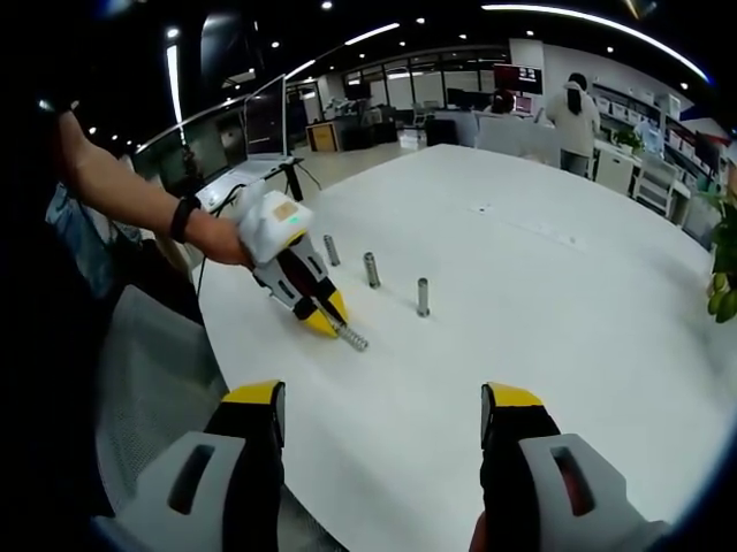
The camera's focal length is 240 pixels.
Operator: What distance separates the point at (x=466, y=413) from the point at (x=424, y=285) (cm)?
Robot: 15 centimeters
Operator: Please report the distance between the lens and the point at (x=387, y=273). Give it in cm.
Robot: 38 centimeters
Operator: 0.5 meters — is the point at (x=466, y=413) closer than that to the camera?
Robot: yes
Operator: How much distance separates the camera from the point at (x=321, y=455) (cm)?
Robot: 19 centimeters
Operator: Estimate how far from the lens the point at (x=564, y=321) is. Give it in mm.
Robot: 256 millimeters
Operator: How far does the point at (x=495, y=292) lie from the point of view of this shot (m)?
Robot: 0.32 meters
